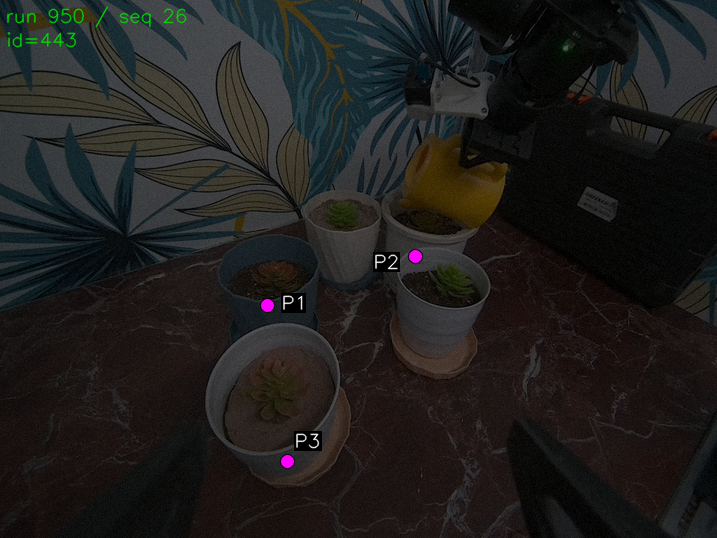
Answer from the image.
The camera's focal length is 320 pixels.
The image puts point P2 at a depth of 49.7 cm.
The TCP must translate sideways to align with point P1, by 11.0 cm left.
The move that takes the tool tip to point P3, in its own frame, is 6.3 cm left, 19.8 cm down and 11.4 cm forward.
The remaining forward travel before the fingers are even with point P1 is 25.7 cm.
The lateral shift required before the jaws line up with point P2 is 9.1 cm right.
